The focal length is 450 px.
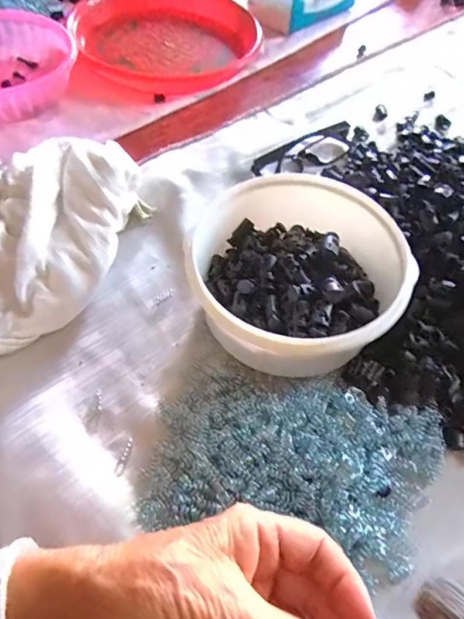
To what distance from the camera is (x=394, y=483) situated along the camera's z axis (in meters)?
0.31

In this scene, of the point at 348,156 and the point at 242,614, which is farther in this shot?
the point at 348,156

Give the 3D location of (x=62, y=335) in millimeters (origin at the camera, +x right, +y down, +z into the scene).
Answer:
(-142, 22, 377)

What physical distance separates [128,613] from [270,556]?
7.1 cm

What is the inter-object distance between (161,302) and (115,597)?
0.24m

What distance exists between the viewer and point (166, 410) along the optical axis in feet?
1.13

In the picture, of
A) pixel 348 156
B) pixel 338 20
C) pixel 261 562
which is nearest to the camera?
pixel 261 562

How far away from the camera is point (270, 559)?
0.22 m

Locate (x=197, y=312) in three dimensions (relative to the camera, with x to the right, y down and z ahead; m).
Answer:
(-0.030, 0.002, 0.390)

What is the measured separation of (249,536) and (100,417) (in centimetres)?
16.4

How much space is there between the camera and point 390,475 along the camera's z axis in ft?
1.03

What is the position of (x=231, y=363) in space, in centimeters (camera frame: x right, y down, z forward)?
(-0.1, 4.4, 36.5)

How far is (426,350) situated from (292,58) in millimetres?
498

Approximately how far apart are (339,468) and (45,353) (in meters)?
0.24

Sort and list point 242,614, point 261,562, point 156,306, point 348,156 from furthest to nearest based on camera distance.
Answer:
point 348,156 > point 156,306 > point 261,562 > point 242,614

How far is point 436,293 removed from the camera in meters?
0.36

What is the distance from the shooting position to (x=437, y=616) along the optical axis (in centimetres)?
17.8

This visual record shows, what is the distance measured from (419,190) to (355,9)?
0.48 m

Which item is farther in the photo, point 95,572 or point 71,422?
point 71,422

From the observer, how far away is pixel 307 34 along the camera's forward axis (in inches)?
26.57

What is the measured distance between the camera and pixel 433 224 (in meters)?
0.39

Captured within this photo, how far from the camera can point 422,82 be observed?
1.992 feet

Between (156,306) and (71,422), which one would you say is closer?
(71,422)
